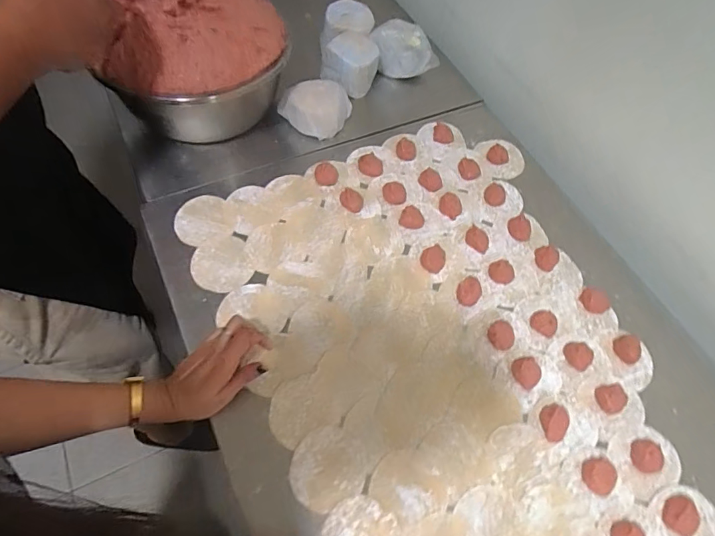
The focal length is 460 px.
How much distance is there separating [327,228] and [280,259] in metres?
0.08

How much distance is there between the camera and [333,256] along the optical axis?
2.051 feet

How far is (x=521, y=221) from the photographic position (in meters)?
0.66

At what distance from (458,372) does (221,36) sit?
1.763 ft

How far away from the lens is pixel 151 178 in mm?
696

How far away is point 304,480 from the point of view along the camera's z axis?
486 mm

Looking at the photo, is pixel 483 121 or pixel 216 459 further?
pixel 216 459

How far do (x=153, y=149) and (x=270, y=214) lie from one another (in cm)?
24.0

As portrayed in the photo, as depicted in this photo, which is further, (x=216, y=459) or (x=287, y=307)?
(x=216, y=459)

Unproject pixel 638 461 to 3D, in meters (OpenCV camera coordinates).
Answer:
(0.318, 0.218, 0.509)

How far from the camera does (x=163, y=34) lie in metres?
0.59

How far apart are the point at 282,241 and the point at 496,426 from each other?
359 mm

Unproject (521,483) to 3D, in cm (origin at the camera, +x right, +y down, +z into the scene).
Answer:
(17.9, 23.6, 49.6)

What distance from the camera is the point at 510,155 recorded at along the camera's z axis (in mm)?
732

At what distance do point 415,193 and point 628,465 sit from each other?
1.436ft

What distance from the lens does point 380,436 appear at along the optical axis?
1.689ft

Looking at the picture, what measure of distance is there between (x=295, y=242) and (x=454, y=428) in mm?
314

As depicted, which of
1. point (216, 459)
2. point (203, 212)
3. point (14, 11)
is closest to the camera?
point (14, 11)

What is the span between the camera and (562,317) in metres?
0.60

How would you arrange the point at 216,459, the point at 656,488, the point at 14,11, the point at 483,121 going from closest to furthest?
the point at 14,11 < the point at 656,488 < the point at 483,121 < the point at 216,459

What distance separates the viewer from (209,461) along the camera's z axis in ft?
3.91

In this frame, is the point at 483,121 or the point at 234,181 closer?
the point at 234,181

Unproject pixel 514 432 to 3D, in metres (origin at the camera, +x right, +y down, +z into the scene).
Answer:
(0.182, 0.190, 0.524)
